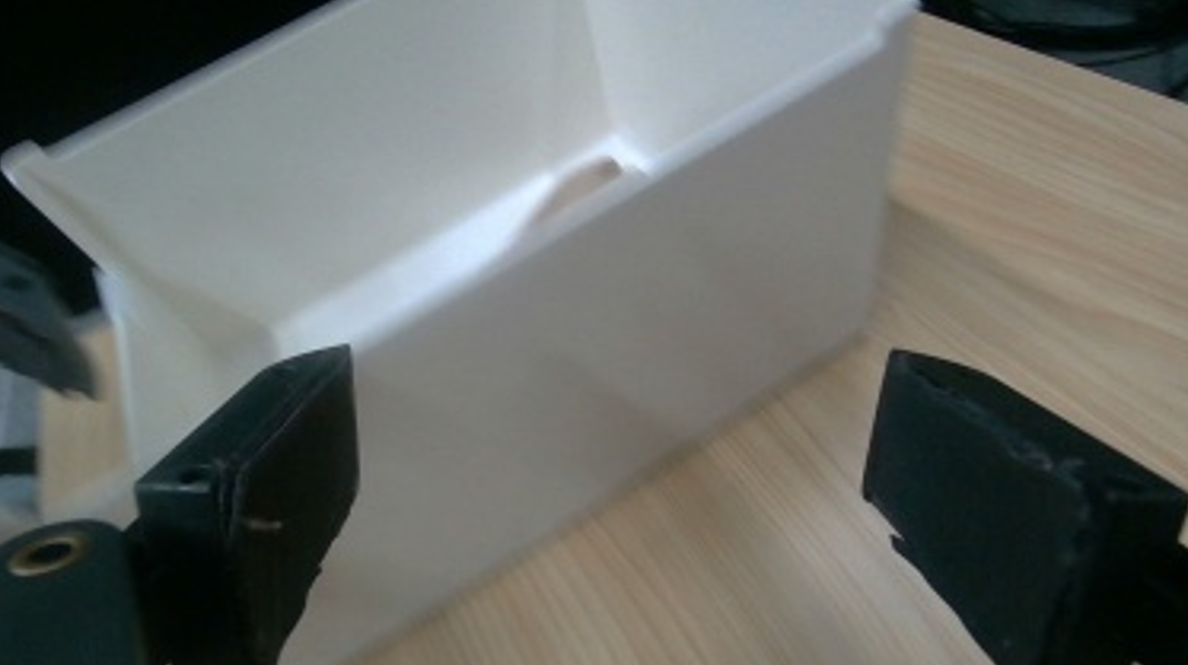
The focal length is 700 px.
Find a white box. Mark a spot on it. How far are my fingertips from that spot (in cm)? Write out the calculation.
Where the fingertips would meet: pixel (598, 399), depth ≈ 11.2 cm
White box: pixel (297, 208), depth ≈ 36.4 cm
Forward = object depth - fingertip depth = 36.4 - 11.2 = 25.2 cm
Right of the fingertips ≈ -13.8 cm
Down from the fingertips ≈ -8.6 cm
Total distance = √(forward² + right² + down²) = √(25.2² + (-13.8)² + (-8.6)²) = 30.0 cm
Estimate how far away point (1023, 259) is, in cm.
30.4
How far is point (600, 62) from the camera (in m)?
0.396
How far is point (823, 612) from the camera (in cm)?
24.0
